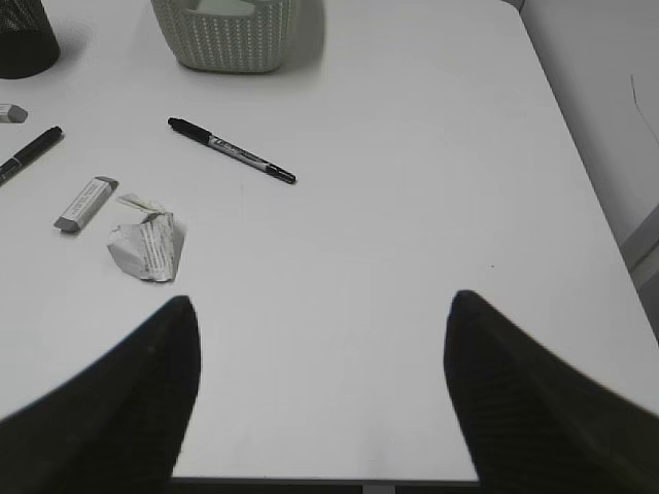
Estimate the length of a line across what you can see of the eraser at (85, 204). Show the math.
Actual size ≈ 5.8 cm
Opposite edges: (64, 231), (108, 178)
Size in the image = √((108 - 64)² + (231 - 178)²) = 69 px
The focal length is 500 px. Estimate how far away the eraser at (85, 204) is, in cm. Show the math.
Depth = focal length × actual size / size in the image = 500 × 5.8 / 69 = 42.0 cm
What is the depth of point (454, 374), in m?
0.116
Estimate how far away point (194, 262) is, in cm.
39.3
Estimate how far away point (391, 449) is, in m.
0.320
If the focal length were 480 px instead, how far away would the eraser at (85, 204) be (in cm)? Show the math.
Depth = focal length × actual size / size in the image = 480 × 5.8 / 69 = 40.3 cm
